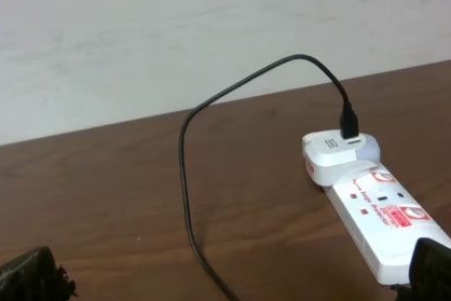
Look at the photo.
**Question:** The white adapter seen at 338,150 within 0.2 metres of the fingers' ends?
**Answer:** no

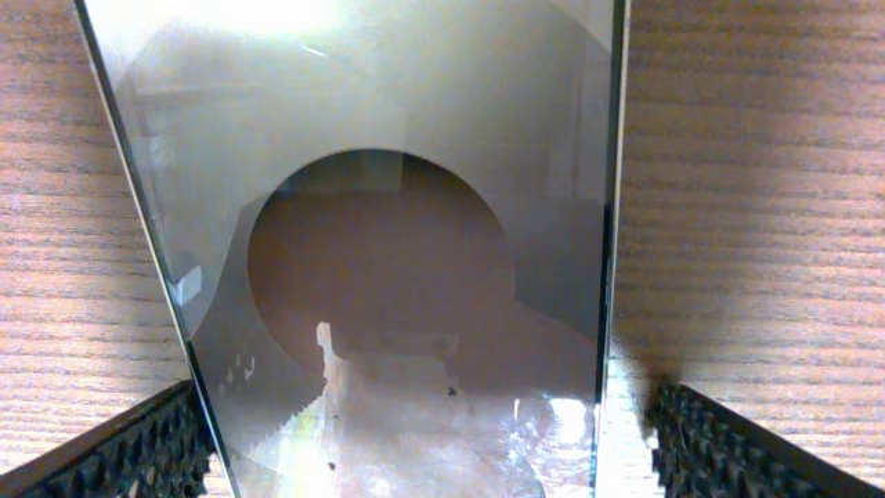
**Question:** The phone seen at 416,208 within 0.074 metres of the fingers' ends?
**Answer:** yes

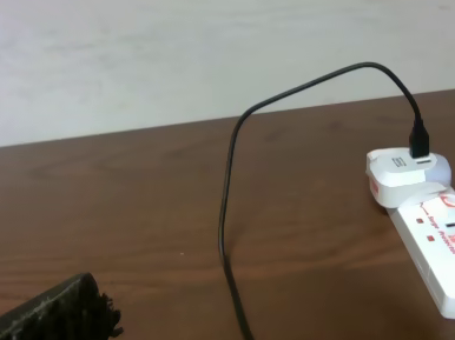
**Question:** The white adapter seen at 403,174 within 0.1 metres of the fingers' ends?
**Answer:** no

